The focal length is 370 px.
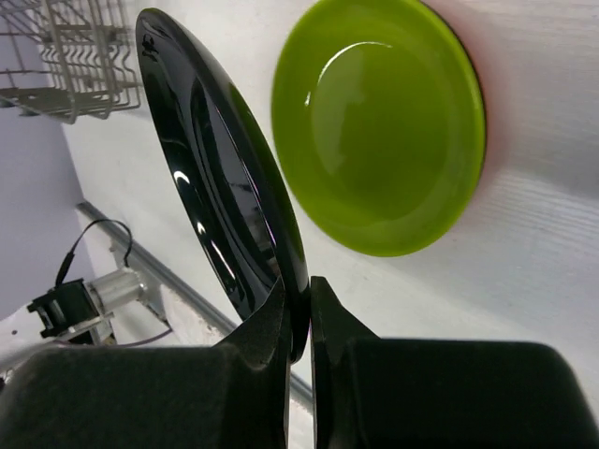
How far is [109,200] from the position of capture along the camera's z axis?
0.685 meters

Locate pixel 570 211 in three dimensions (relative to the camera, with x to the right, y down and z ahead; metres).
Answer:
(0.128, -0.007, 0.175)

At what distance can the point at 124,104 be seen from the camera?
0.467m

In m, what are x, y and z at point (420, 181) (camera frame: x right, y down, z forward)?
(0.068, -0.027, 0.214)

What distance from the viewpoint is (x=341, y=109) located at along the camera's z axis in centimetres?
23.9

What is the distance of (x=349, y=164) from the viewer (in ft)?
0.819

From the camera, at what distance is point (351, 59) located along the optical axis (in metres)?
0.219

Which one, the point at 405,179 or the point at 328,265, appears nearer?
the point at 405,179

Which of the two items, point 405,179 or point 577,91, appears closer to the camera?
point 577,91

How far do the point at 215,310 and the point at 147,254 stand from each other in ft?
0.672

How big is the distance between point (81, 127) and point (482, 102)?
27.08 inches

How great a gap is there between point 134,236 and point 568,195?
0.647 m

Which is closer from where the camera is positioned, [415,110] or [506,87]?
[506,87]

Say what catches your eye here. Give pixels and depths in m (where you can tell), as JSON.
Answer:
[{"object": "black plate", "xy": [225, 215]}, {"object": "lime green plate", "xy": [379, 122], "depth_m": 0.222}, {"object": "rack", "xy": [75, 56], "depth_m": 0.545}]

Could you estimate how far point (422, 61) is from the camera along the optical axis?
0.613 feet

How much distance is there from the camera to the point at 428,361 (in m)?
0.034

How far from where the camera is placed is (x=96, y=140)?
0.615m

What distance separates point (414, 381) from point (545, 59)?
184mm
